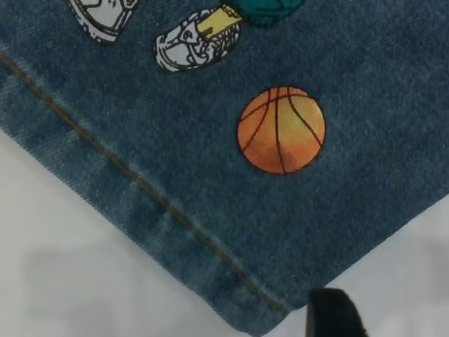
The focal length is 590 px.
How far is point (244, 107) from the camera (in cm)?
18.8
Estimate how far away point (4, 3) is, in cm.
17.2
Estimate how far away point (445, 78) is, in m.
0.19
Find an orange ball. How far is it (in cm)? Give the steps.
Location: (282, 130)
Endpoints: (250, 162), (313, 99)
Apparent size = √((313 - 250)² + (162 - 99)²) = 89 px
Physical size ≈ 2.8 cm
Distance from the camera = focal length · physical size / apparent size = 590 · 2.8 / 89 = 18.6 cm
